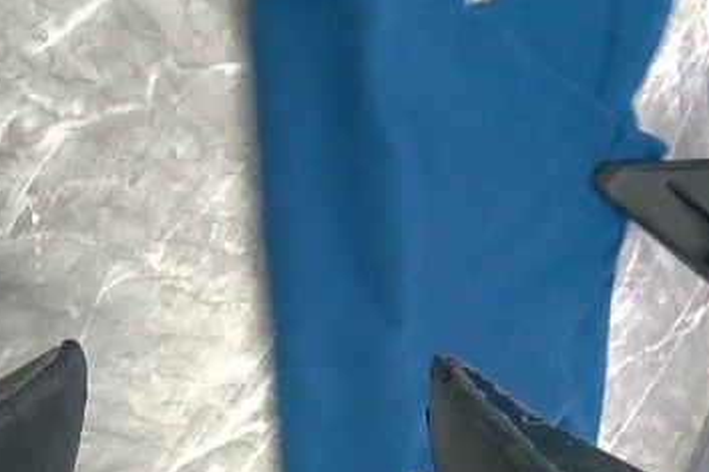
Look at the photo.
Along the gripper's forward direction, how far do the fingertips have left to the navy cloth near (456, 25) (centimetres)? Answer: about 18.4 cm
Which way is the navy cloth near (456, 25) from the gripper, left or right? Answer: right
